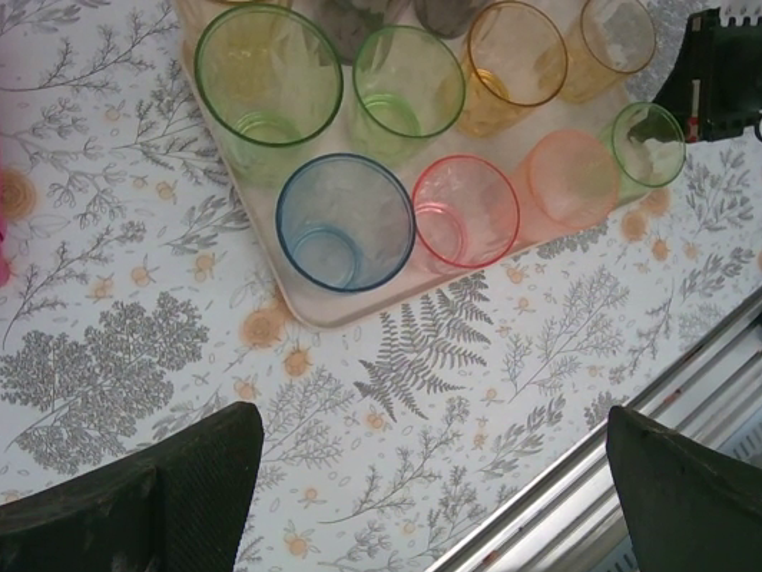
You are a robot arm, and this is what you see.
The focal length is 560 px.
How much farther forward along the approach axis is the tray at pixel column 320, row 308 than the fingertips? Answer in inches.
9.4 inches
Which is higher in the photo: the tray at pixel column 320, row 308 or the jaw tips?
the tray at pixel column 320, row 308
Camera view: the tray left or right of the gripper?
left
